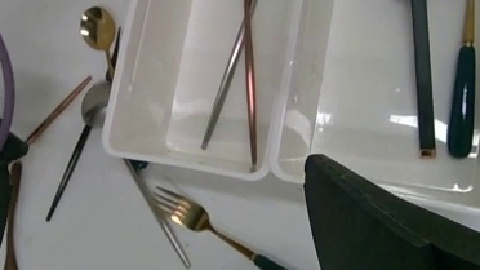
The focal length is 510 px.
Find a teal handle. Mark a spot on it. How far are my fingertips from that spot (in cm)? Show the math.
Where the fingertips would meet: pixel (156, 167), depth ≈ 14.9 cm
Teal handle: pixel (462, 110), depth ≈ 36.9 cm
Ahead = object depth - fingertip depth = 36.9 - 14.9 = 22.0 cm
Right of the fingertips ≈ 21.5 cm
Down from the fingertips ≈ -1.3 cm
Straight-line distance = sqrt(ahead^2 + right^2 + down^2) = sqrt(22.0^2 + 21.5^2 + (-1.3)^2) = 30.8 cm
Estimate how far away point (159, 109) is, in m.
0.473
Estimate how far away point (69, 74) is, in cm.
56.3
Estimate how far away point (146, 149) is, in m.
0.447
